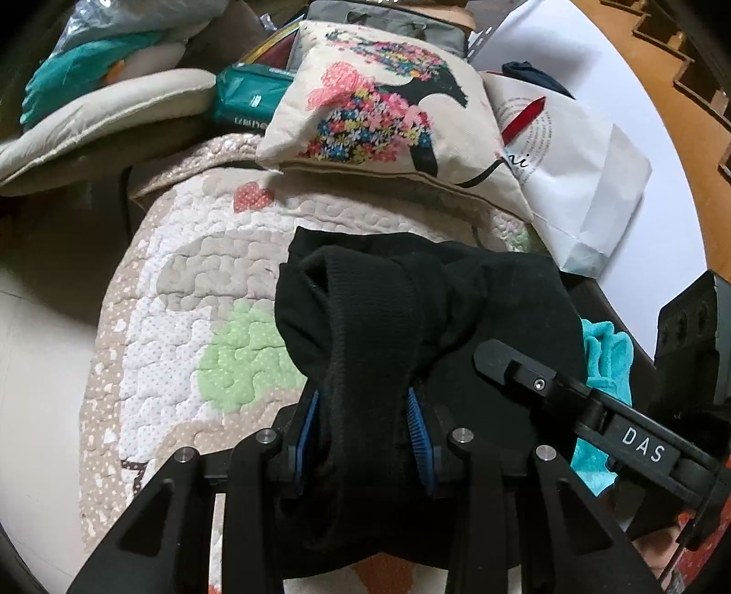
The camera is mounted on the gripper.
the point at (267, 109) depth value:
0.282 m
depth order the point at (153, 351) vs the point at (462, 155) - farther:
the point at (462, 155)
3D distance between the point at (140, 291) and the point at (376, 320):
0.212 m
the point at (462, 155) / the point at (153, 351) distance:
0.368 m
sensor-to-point at (140, 291) distance:
0.184 m
the point at (241, 200) distance from lens:
0.267 m
closer: the point at (320, 182) or the point at (376, 320):
the point at (376, 320)
